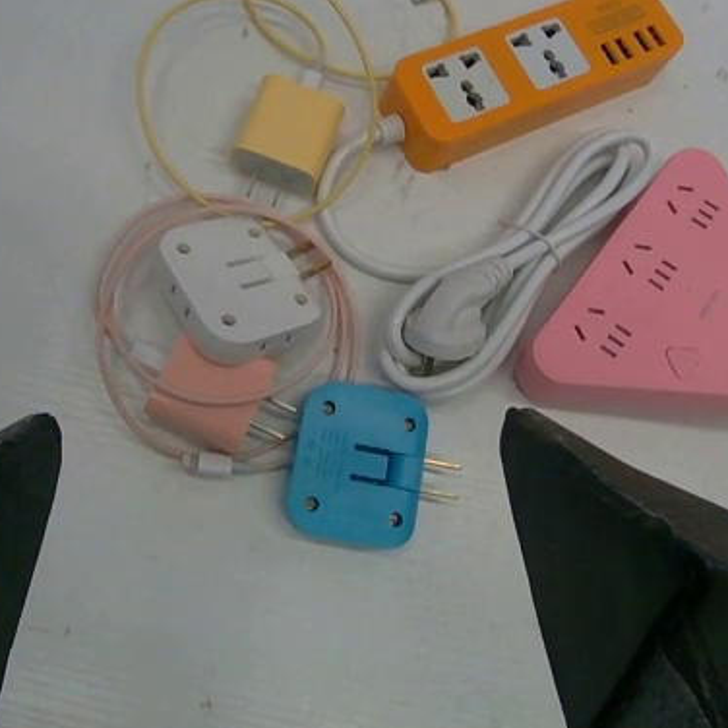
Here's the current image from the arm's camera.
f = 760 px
Question: If each object's y is its pixel distance from the top edge of the image, which is farther from zero, the yellow charger or the blue adapter at x=359, y=463?
Answer: The blue adapter

Question: If the blue adapter at x=359, y=463 is struck on the side facing away from the peach plug, which way does it get knocked from the camera's view, right or left?
Answer: Left

Question: Ranked by vertical place in the image, with rank 1 nearest the top edge, which of the yellow charger or the peach plug has the lower-numbered rank?
Answer: The yellow charger

Question: If the blue adapter at x=359, y=463 is tapped gently on its right side as the camera sees it, so it shifts a bit, are the white adapter at x=241, y=289 and the blue adapter at x=359, y=463 further apart or closer together afterwards?
Answer: Closer together

Question: Pushing the pink triangular socket leftward: does that bring it nearer the image centre?
Answer: Yes

Question: Which direction, left or right, is a sideways-moving arm going if it passes over the orange power strip before the white adapter at x=241, y=289?
Answer: Left

